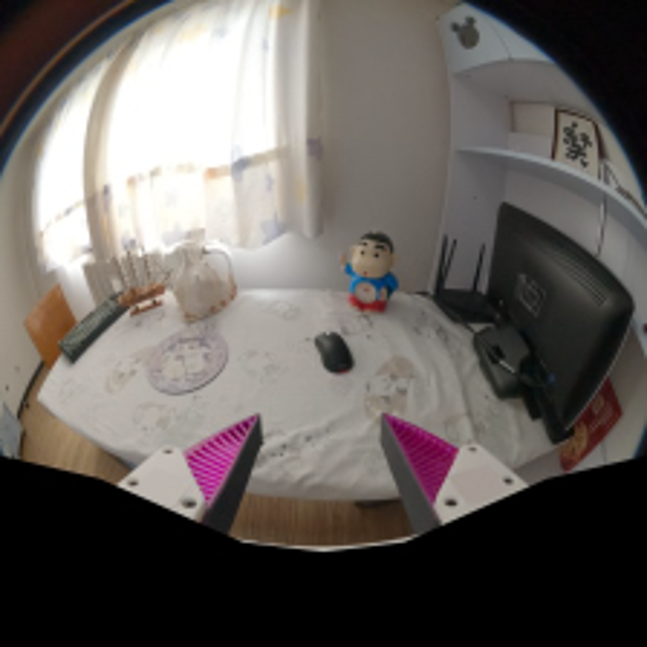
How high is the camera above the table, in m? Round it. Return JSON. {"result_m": 0.41}
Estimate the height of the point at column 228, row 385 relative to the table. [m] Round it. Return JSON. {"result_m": 0.00}
